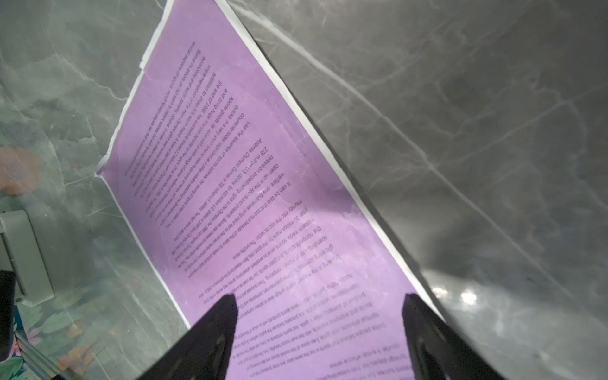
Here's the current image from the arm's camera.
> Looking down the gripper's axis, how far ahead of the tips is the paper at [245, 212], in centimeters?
About 6.7 centimeters.
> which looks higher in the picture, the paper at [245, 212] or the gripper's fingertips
The paper at [245, 212].
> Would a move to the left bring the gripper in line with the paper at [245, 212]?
Yep.
